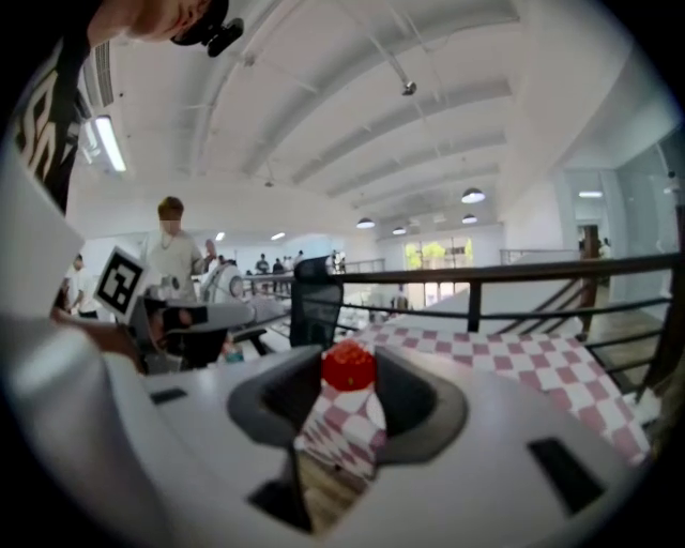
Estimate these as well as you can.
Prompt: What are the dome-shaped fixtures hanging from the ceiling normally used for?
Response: They are lamps, used to light the room.

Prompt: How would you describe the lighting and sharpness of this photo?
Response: The room is brightly lit, but the picture is rather soft and has dark corners from the wide-angle lens.

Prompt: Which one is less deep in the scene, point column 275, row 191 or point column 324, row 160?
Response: point column 324, row 160

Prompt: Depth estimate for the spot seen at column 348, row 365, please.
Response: 0.10 m

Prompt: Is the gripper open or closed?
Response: Partly open, with a visible gap

